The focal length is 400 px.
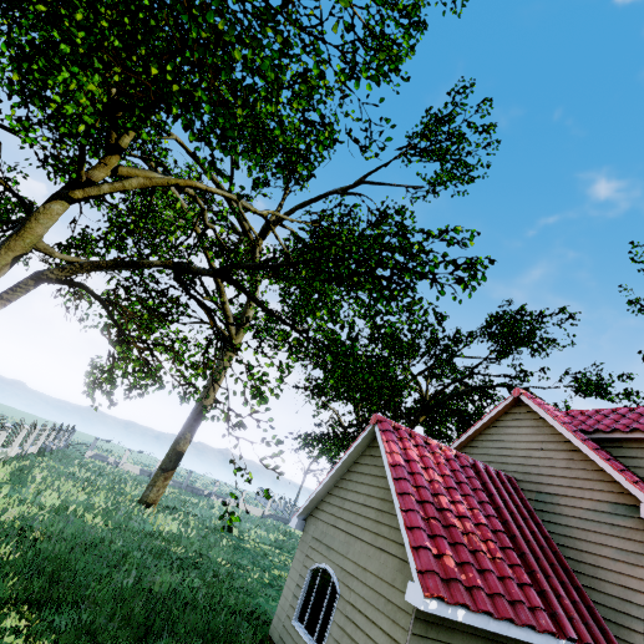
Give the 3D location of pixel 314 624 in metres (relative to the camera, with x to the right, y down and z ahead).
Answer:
(-0.14, 7.37, 9.59)

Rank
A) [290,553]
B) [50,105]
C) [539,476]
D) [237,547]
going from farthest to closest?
1. [290,553]
2. [237,547]
3. [539,476]
4. [50,105]

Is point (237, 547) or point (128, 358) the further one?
point (237, 547)

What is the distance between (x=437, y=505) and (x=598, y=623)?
416 centimetres

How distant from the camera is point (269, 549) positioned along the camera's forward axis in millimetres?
26758

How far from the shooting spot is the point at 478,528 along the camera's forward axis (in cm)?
896

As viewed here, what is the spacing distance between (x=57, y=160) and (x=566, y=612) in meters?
17.0

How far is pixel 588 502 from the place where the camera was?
9.87 meters

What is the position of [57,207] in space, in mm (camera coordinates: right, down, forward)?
(-5721, -2486, 9105)

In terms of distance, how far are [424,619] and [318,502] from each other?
5.66 meters

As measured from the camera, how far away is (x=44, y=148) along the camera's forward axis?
38.2 feet

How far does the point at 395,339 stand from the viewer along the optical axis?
126 feet

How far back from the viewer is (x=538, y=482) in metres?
11.4

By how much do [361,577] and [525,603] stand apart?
3.32 metres

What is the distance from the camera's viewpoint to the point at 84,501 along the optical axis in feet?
65.0

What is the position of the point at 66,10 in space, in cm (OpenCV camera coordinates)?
(-430, -527, 712)

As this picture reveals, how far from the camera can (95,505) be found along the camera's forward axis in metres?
20.1

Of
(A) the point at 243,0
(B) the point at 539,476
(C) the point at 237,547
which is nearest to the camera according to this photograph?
(A) the point at 243,0

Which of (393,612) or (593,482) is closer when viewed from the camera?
(393,612)

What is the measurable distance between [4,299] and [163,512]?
19.4 meters

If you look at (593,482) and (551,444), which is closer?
(593,482)

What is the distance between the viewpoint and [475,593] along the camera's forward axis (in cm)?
711

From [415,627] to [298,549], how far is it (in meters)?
5.88
